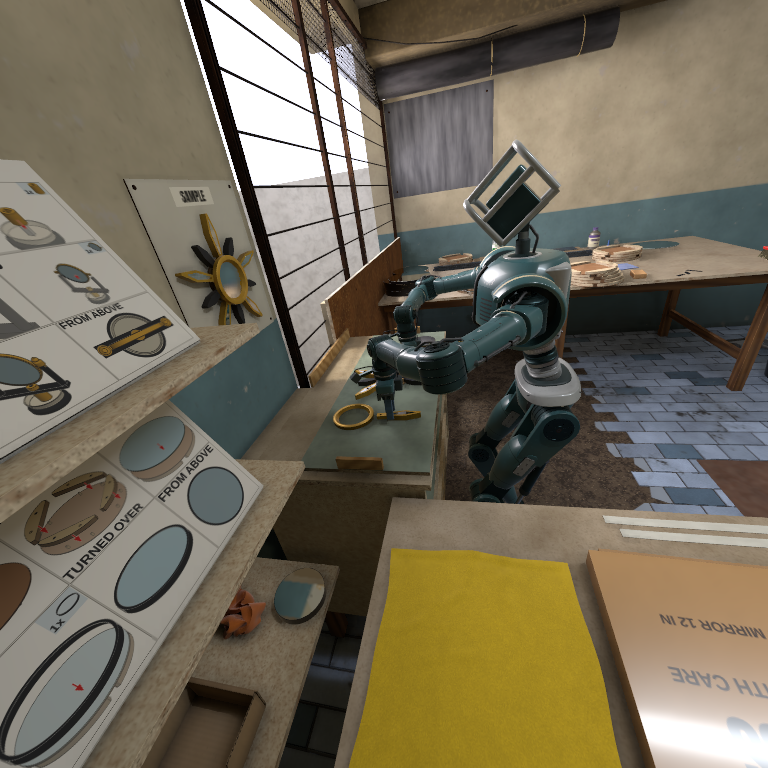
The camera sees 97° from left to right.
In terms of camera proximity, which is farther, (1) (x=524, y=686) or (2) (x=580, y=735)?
(1) (x=524, y=686)

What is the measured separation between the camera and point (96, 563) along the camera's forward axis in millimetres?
436

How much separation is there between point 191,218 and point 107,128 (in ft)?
0.682

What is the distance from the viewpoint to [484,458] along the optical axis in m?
1.446

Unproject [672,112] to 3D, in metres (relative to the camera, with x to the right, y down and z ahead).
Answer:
(2.127, -2.002, 2.486)

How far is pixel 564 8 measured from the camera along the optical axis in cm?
210.5

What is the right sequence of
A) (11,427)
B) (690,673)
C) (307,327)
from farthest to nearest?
(307,327) > (690,673) > (11,427)

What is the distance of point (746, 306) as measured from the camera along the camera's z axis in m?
3.010

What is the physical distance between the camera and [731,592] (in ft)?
1.708

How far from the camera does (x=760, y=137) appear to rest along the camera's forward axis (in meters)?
2.464

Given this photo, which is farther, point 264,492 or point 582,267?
point 582,267

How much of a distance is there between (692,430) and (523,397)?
1.690 meters

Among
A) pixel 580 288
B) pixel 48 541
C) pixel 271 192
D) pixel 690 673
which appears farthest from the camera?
pixel 271 192

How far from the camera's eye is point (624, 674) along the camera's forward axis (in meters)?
0.462

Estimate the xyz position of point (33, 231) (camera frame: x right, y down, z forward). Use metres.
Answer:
(-0.425, -0.185, 0.409)

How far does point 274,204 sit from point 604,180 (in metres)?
6.241

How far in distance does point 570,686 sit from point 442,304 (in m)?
2.111

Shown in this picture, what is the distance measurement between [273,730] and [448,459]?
160.0 cm

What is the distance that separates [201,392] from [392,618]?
0.660m

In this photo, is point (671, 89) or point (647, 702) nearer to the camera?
point (647, 702)

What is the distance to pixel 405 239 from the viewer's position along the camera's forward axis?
327.5cm

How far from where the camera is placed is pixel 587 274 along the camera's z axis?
2014mm

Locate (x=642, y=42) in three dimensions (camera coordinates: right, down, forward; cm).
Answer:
(179.6, -237.2, 234.2)
